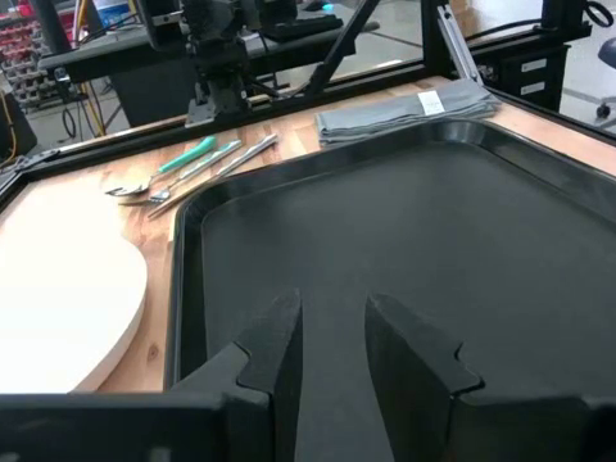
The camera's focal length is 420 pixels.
depth to the surface at [139, 66] (cm) = 132.1
the surface at [226, 50] vs the surface at [7, 313] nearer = surface at [7, 313]
sensor-to-surface at [117, 374] distance (cm) = 31.8
range the surface at [117, 374] to the surface at [499, 28] (cm) = 87.5
closer one (the surface at [499, 28], the surface at [22, 284]) = surface at [22, 284]
viewer distance to the surface at [282, 412] (cm) = 7.1
